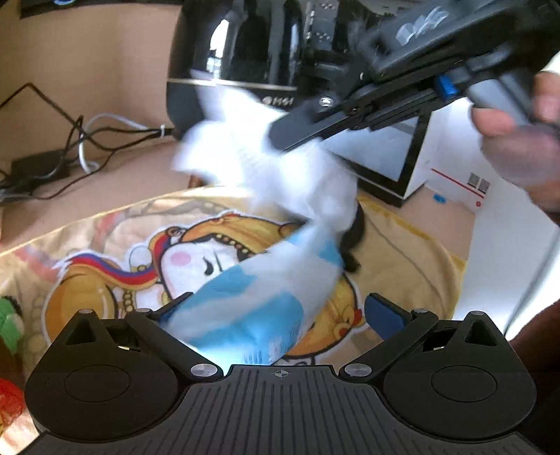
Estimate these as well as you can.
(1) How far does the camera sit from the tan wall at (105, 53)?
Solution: 29.2 centimeters
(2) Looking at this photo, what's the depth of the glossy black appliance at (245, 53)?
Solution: 28.0 centimeters
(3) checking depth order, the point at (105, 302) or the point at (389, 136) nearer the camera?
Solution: The point at (105, 302)
